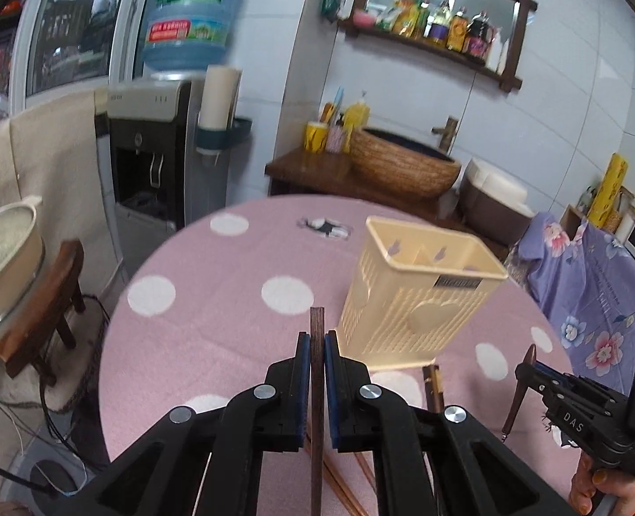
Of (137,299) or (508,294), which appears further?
(508,294)

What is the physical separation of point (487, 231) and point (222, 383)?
2.467ft

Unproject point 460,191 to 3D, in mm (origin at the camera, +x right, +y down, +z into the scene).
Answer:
(458, -220, 772)

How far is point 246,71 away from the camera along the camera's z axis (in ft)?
2.228

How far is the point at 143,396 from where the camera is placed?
200 millimetres

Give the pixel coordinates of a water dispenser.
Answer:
(148, 159)

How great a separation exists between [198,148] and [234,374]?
598mm

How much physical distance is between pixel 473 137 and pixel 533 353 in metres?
1.052

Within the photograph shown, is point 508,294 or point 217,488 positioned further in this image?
point 508,294

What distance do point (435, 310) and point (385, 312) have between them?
5.0cm

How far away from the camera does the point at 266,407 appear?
70 millimetres

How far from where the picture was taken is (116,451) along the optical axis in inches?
5.73

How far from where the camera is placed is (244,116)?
2.514 ft

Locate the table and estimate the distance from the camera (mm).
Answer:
(211, 328), 289 mm

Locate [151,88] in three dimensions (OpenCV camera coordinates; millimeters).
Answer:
(-409, -428, 484)

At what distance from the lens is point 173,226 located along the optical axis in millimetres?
705

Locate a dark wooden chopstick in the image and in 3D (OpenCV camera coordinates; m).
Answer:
(316, 416), at (-0.001, 0.078, 0.118)

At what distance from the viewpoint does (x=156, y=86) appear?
0.481m

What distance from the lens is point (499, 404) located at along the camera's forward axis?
26.1cm

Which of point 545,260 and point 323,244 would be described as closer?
point 323,244
